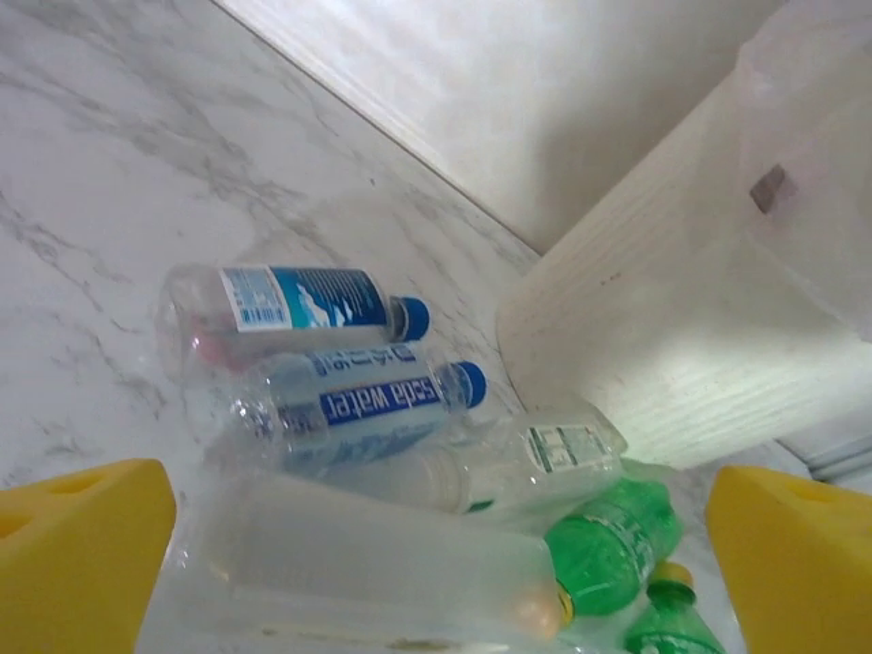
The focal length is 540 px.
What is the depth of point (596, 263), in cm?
39.2
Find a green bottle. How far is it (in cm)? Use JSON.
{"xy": [606, 545], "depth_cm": 31.8}
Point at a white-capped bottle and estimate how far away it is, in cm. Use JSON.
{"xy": [522, 462], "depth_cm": 31.5}
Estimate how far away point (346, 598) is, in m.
0.209
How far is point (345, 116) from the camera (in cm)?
52.3
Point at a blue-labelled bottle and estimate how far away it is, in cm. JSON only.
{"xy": [314, 412], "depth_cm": 24.1}
